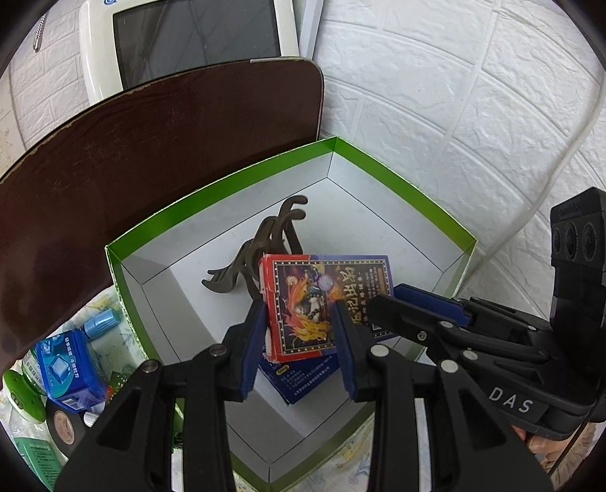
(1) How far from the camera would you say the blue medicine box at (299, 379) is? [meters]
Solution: 0.15 meters
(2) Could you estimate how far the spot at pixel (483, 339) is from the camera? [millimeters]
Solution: 74 millimeters
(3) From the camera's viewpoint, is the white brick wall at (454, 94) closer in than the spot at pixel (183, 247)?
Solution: Yes
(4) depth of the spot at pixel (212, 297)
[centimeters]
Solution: 19 centimeters
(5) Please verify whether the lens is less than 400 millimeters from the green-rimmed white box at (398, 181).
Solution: Yes
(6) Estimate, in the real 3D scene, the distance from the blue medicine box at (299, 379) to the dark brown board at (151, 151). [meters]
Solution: 0.20 meters
